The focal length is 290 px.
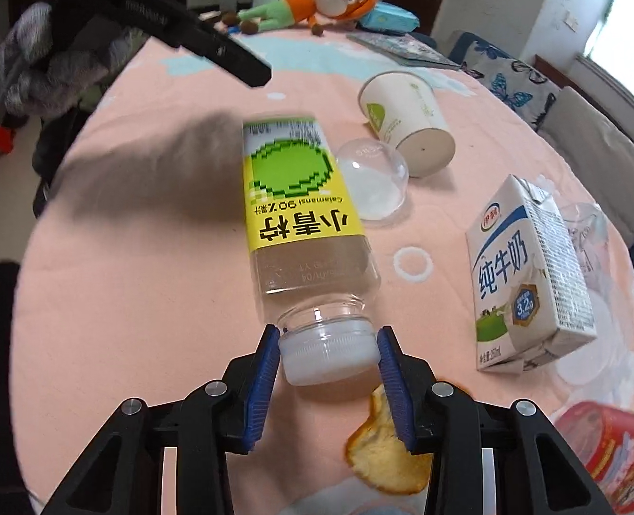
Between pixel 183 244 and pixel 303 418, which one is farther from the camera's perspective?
pixel 183 244

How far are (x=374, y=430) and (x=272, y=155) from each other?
5.21 inches

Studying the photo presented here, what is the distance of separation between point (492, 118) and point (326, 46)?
304 mm

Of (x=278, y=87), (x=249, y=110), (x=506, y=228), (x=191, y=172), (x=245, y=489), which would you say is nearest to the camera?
(x=245, y=489)

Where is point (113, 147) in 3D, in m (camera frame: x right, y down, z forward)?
(-0.181, -0.097, 0.198)

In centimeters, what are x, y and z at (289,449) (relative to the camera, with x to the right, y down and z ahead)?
(-1.3, 8.3, 10.6)

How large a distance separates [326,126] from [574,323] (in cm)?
23.9

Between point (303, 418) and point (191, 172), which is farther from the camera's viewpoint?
point (191, 172)

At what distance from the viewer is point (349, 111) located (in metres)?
0.27

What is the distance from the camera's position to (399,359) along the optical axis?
0.298ft

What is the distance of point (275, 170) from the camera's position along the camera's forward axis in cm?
13.2

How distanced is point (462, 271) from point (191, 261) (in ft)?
0.54

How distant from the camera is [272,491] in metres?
0.09

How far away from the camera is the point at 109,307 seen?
0.415 ft

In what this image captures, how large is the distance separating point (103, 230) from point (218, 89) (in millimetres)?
207

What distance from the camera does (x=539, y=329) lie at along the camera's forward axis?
0.10 m

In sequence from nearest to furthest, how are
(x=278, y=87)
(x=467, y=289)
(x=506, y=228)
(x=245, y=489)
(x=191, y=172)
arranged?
(x=245, y=489) → (x=506, y=228) → (x=467, y=289) → (x=191, y=172) → (x=278, y=87)

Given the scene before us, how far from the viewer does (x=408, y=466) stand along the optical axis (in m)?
0.09

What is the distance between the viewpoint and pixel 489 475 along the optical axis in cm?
10.0

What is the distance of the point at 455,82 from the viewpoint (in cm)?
41.3

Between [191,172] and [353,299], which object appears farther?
[191,172]

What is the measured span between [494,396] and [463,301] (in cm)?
6.2

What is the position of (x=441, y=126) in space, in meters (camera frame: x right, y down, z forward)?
(0.089, -0.095, 0.180)
